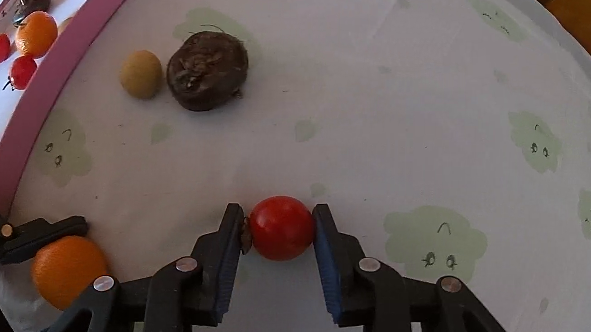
Would a person carrying the tomato located at <281, 227> over to the brown fruit located at <141, 79> have to move it toward the right or the left side of the photo?
left
Would you say the tomato located at <281, 227> is wider than 1.4 cm?
yes
Which vertical direction in the frame gets the brown fruit located at <141, 79> over to the tomato located at <281, 227>?
down
